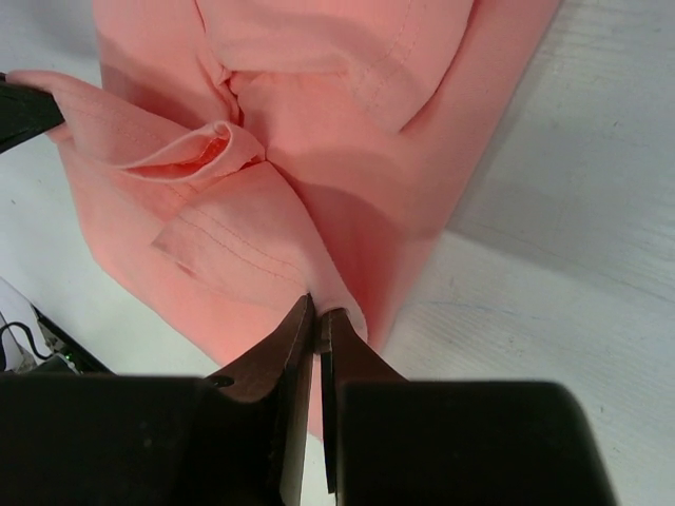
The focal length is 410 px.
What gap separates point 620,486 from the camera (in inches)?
7.00

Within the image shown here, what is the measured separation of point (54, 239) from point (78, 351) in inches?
8.48

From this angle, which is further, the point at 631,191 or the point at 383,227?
the point at 383,227

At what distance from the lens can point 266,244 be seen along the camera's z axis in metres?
0.16

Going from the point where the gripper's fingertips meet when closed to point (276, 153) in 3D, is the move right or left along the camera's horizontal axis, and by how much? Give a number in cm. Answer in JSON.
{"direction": "left", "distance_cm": 2.2}

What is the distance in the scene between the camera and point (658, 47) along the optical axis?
0.11 m

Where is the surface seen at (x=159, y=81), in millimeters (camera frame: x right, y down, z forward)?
(-90, -90, 208)

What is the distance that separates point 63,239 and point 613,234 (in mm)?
467

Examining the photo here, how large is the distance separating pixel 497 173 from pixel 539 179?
0.01 m

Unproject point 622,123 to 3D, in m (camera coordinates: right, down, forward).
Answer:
(0.083, -0.040, 0.119)

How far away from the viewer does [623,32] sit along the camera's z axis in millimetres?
110

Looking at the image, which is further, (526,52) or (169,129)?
(169,129)

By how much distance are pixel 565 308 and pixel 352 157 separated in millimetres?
102

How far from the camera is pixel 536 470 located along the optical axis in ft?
0.10

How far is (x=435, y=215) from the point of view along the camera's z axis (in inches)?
6.49

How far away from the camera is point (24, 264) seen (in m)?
0.54

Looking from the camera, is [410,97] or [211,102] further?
[211,102]

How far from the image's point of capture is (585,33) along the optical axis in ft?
0.38

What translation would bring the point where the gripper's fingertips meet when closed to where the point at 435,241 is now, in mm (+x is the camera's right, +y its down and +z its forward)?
(47, -24, 22)

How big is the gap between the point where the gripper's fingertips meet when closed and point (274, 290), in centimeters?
2.1

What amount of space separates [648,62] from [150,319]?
393mm

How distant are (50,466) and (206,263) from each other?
5.85 inches

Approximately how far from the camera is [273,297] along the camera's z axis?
16.1 centimetres

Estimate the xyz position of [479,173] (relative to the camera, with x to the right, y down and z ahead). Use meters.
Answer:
(0.051, -0.031, 0.149)

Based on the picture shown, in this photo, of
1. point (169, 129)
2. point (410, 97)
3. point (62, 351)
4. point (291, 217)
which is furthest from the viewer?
point (62, 351)

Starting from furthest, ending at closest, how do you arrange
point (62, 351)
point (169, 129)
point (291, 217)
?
point (62, 351) → point (169, 129) → point (291, 217)

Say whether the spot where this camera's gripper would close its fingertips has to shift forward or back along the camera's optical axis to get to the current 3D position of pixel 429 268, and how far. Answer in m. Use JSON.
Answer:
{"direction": "forward", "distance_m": 0.031}
